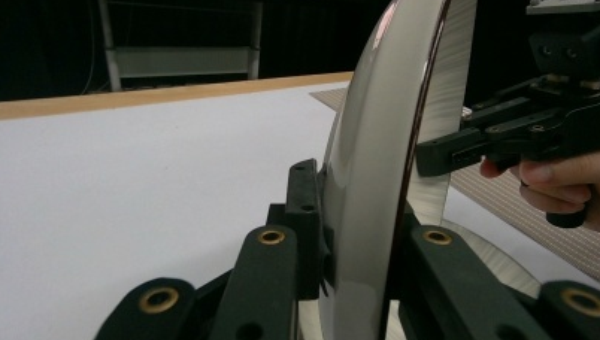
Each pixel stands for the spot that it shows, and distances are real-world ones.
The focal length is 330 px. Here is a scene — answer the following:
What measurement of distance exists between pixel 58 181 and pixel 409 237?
0.333m

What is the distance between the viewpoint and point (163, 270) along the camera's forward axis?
23.8 cm

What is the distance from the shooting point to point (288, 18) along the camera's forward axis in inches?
78.21

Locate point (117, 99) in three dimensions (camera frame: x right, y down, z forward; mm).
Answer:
(-258, -100, 459)

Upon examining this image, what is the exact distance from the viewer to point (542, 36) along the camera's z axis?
0.666 ft

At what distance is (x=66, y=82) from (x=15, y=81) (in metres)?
0.182

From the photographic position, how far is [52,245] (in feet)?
0.788

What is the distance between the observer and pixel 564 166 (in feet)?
0.648

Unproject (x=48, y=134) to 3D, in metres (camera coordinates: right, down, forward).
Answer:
(-0.275, -0.038, 0.354)

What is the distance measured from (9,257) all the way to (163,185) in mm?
122

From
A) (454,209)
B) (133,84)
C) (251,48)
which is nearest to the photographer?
(454,209)

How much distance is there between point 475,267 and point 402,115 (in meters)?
0.033

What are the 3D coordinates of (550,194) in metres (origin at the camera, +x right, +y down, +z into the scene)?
(0.175, 0.017, 0.224)

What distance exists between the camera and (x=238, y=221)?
292 mm

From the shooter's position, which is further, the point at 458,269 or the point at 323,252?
the point at 323,252

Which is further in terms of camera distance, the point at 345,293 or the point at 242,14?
the point at 242,14

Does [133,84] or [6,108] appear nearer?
[6,108]

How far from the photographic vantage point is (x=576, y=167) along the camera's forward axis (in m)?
0.196

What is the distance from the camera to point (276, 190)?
13.25 inches

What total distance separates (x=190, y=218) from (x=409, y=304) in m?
0.246

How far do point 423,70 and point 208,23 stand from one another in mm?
1867

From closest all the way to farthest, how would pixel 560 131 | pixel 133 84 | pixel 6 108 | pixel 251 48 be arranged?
pixel 560 131 → pixel 6 108 → pixel 133 84 → pixel 251 48

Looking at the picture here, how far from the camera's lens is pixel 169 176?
32.8 cm
